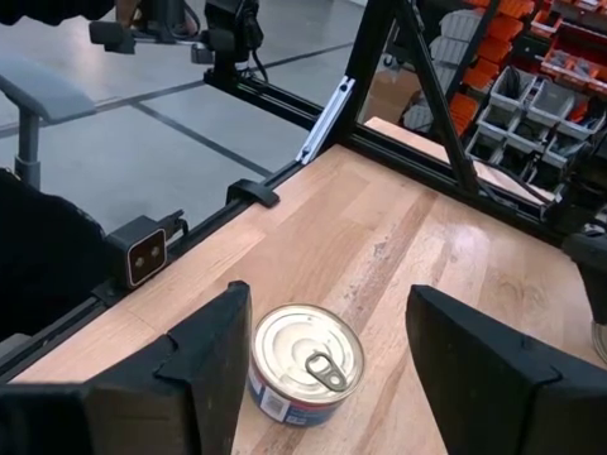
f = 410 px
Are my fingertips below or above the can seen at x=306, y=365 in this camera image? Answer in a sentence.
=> The fingertips appear above the can seen at x=306, y=365 in the camera image.
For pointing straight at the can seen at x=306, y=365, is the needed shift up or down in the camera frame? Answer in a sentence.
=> To point straight at the can seen at x=306, y=365, the robot's hand shifts in its camera picture down.
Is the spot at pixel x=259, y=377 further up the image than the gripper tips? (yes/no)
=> No.
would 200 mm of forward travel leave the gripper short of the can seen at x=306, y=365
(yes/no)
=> no
